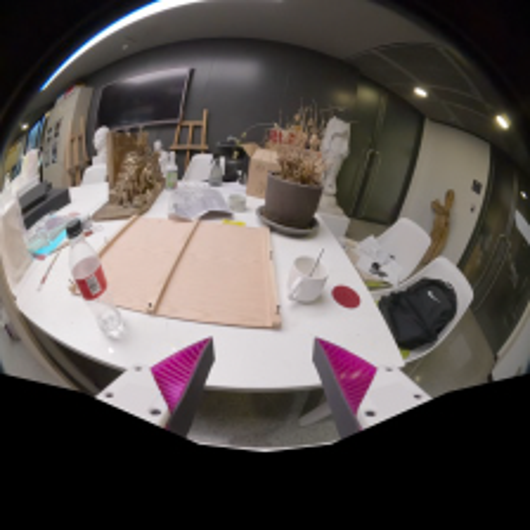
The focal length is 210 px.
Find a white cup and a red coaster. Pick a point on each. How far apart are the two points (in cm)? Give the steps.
White cup: pixel (304, 289), depth ~ 46.7 cm
Red coaster: pixel (346, 296), depth ~ 54.9 cm
Gap in the image plane ~ 14.4 cm
Depth gap = 54.9 - 46.7 = 8.2 cm
Straight-line distance = sqrt(gap in the image plane**2 + depth gap**2) = sqrt(14.4**2 + 8.2**2) = 16.6 cm
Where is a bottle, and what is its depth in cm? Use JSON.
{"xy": [102, 311], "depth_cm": 26.7}
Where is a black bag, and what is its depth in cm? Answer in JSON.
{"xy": [417, 315], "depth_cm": 75.1}
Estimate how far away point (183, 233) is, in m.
0.674
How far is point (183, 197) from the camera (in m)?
0.929
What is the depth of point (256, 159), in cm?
97.8
